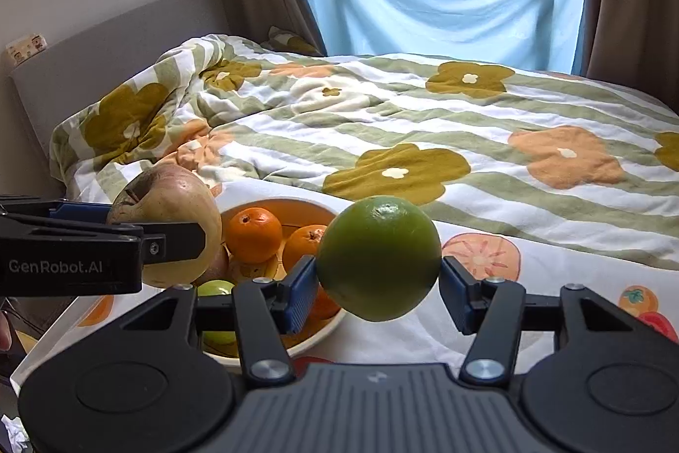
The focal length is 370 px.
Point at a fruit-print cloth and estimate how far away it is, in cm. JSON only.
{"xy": [606, 277], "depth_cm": 30.0}
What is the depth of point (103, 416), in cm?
3.5
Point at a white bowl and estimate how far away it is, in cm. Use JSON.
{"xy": [317, 336], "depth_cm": 25.1}
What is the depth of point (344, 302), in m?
0.134
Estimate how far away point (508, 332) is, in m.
0.069
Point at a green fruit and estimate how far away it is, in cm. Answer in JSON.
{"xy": [378, 258], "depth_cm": 12.5}
